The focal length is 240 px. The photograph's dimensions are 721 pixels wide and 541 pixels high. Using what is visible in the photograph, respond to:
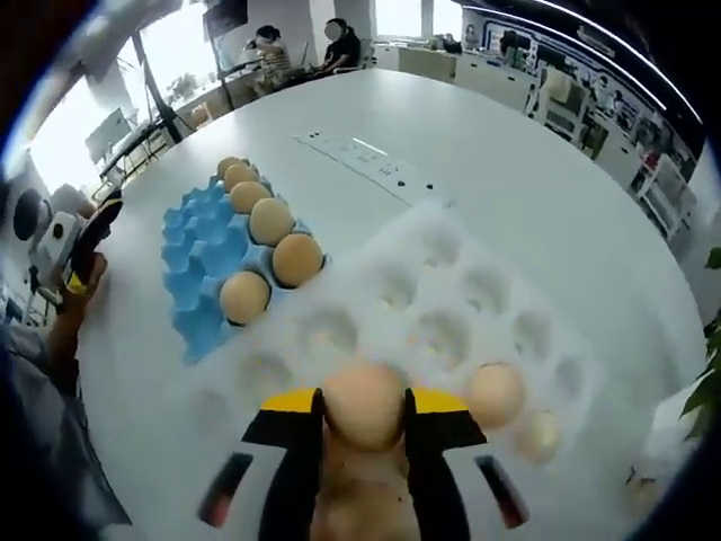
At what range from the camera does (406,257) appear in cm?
17.4

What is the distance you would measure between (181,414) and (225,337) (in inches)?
2.91

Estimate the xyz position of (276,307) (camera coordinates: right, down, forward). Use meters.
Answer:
(-0.061, 0.019, 0.157)

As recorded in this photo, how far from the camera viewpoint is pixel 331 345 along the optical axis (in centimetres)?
14.3

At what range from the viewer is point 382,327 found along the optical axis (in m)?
0.148

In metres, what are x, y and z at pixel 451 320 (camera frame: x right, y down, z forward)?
(0.058, 0.027, 0.148)

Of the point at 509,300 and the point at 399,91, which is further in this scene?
the point at 399,91

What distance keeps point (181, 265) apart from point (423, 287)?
226 millimetres

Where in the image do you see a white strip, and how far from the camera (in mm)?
[366,159], 292 mm

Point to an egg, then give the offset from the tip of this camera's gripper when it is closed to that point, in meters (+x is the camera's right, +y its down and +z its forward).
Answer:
(363, 407), offset (-0.011, -0.001, -0.036)

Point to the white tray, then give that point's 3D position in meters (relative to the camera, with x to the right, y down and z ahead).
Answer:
(434, 327), at (0.046, 0.031, 0.147)

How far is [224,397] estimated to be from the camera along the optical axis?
124 mm

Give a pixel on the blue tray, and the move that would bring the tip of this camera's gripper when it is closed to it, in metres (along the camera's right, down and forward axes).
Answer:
(197, 254), offset (-0.164, -0.079, 0.052)

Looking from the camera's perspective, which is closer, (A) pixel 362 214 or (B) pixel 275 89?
(A) pixel 362 214

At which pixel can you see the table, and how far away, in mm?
[530, 168], 292 mm

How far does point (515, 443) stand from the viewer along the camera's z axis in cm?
9.6

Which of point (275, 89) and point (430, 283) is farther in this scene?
point (275, 89)

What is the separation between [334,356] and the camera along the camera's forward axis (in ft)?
0.453

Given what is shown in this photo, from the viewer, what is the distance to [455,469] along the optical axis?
1.97 inches

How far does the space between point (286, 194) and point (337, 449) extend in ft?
0.868

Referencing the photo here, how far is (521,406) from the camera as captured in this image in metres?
0.106

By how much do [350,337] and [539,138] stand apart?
1.992 ft
